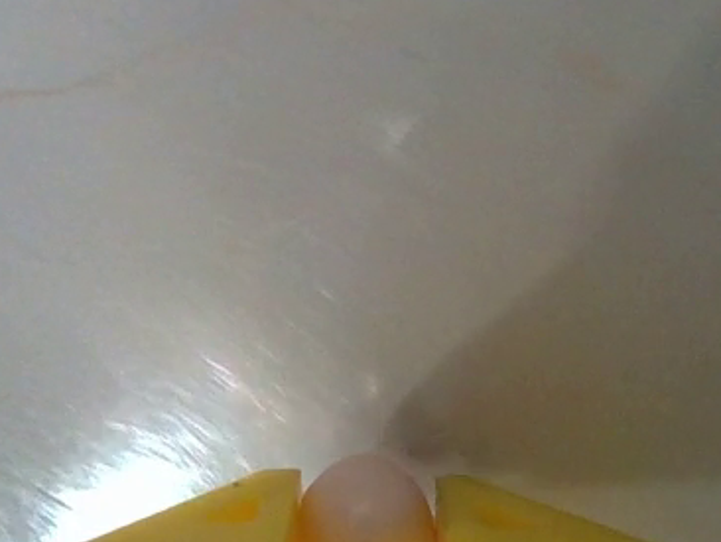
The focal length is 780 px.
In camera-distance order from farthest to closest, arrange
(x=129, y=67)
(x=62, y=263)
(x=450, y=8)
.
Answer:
(x=62, y=263)
(x=129, y=67)
(x=450, y=8)

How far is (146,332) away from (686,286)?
0.072m

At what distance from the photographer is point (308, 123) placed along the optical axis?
0.240ft

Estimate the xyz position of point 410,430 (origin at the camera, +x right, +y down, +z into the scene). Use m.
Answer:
(0.006, 0.019, 0.093)

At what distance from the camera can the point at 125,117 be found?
8.5 cm

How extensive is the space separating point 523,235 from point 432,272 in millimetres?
11

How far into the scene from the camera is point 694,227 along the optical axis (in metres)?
0.061

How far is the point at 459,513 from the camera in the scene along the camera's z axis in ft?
0.263

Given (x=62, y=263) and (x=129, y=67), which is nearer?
(x=129, y=67)

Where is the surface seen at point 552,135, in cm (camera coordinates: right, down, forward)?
(1.5, -1.1, 6.2)

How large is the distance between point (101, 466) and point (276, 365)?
6.2 centimetres

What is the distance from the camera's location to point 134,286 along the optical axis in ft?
0.338

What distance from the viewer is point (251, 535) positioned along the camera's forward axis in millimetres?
76

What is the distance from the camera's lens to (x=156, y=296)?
0.336 ft

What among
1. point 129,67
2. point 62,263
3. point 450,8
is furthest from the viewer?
point 62,263

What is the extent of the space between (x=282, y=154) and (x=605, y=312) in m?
0.034

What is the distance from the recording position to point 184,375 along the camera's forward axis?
0.110m

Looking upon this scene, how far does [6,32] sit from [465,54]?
55 mm

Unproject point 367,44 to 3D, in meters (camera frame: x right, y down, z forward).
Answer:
(0.001, -0.019, 0.065)

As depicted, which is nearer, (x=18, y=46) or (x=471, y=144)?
(x=471, y=144)

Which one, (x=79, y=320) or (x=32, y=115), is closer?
(x=32, y=115)

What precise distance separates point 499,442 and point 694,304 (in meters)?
0.030

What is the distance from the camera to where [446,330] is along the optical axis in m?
0.080
